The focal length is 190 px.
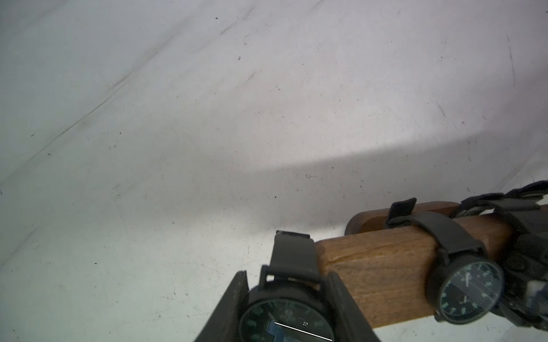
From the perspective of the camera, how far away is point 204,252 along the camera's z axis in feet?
0.579

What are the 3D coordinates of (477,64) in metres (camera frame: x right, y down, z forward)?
(0.219, -0.113, 0.214)

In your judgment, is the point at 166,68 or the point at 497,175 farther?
the point at 497,175

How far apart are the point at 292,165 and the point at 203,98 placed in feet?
0.345

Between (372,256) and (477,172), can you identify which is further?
(477,172)

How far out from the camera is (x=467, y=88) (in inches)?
8.31

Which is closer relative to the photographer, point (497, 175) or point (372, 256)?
point (372, 256)

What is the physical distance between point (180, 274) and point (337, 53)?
0.829ft

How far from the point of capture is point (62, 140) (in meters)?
0.170

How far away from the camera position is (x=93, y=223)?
0.555ft

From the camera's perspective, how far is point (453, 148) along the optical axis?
0.205 m

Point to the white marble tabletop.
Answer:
(177, 118)

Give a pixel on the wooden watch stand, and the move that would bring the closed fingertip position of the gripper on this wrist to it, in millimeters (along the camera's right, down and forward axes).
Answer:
[377, 275], offset (49, 0, 4)

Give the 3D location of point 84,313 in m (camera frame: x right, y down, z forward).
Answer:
(-0.169, 0.114, 0.165)

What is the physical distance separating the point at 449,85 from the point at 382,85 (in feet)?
0.256

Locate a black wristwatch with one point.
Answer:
(284,316)

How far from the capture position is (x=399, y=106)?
0.202m

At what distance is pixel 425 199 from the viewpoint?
19.9 cm

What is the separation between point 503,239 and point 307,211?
0.128 meters

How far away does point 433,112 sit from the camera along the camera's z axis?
20.5 centimetres
